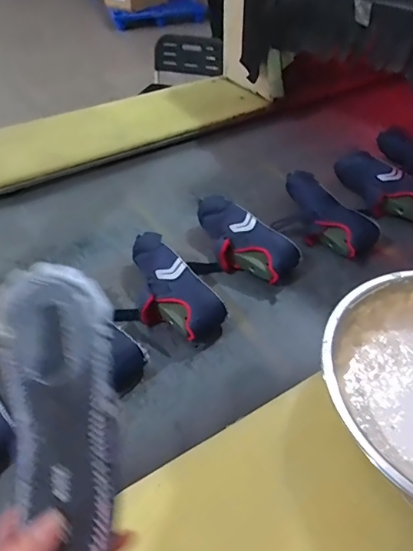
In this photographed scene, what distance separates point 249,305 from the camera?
75.7 centimetres

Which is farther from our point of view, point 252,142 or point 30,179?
point 252,142

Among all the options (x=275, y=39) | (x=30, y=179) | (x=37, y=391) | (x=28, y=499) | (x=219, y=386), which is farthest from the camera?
(x=275, y=39)

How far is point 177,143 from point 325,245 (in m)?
0.57

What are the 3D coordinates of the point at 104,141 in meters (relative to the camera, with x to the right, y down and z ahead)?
(-0.264, -0.344, 1.107)

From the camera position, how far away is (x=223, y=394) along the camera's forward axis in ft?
2.04

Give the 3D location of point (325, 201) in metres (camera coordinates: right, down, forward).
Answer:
(0.248, -0.155, 0.901)

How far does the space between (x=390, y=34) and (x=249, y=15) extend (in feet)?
1.52

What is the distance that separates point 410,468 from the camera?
470mm

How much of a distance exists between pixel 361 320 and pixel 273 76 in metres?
0.91

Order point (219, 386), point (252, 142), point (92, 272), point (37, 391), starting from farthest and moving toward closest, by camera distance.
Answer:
1. point (252, 142)
2. point (92, 272)
3. point (219, 386)
4. point (37, 391)

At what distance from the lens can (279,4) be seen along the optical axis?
1.11 meters

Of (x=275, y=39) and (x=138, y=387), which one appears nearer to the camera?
(x=138, y=387)

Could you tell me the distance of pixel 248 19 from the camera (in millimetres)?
1270

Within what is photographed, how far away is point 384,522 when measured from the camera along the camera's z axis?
44.1cm

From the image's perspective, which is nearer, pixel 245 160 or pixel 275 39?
pixel 275 39

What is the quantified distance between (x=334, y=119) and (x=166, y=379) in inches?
38.41

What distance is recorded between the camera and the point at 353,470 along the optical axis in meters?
0.47

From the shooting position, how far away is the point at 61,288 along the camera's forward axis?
38.0cm

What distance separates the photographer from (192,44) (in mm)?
2211

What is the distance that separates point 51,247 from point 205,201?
332 millimetres

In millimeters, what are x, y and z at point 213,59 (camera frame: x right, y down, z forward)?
(34, -1120, 2231)

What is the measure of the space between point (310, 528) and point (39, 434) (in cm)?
31.3
